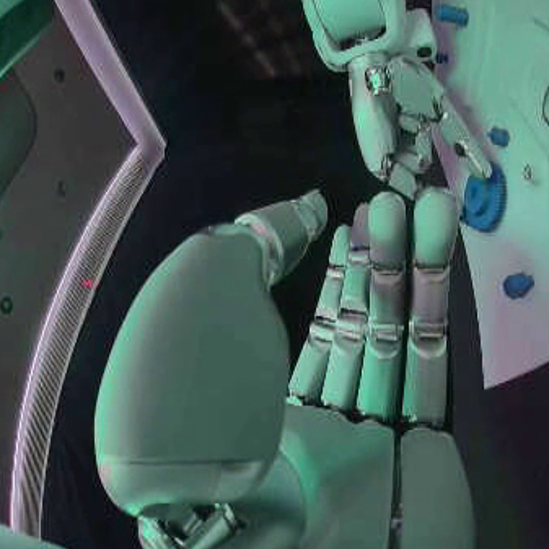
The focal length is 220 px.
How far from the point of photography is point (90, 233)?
1.177 meters

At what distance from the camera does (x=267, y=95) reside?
4.155 feet

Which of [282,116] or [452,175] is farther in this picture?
[282,116]

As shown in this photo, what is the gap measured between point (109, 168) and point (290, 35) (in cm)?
144.3

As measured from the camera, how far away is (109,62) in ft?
3.796

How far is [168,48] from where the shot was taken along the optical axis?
112.9cm

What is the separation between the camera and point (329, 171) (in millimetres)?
927

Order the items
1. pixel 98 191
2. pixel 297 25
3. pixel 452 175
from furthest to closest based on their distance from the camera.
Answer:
pixel 98 191 → pixel 297 25 → pixel 452 175

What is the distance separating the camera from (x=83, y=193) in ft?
3.845

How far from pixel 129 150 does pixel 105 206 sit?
0.447 m

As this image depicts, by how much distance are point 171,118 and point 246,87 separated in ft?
2.361

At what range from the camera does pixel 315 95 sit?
3.787ft

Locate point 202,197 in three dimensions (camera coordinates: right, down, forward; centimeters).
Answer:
(-41.7, -35.7, 122.5)

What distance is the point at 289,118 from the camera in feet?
3.833

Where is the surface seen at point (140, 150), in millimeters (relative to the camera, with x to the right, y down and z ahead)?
(-1098, -812, 1528)

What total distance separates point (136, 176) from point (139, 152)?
0.174 metres

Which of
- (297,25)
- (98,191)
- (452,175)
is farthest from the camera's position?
(98,191)

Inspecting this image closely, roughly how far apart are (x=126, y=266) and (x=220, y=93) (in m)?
1.131

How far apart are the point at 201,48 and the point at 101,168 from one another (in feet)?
3.223

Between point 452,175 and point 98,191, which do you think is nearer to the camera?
point 452,175

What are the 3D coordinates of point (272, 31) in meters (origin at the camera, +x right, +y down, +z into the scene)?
(-0.015, -1.095, 0.967)

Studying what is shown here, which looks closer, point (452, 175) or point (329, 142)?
point (452, 175)

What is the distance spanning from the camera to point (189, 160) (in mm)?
1456
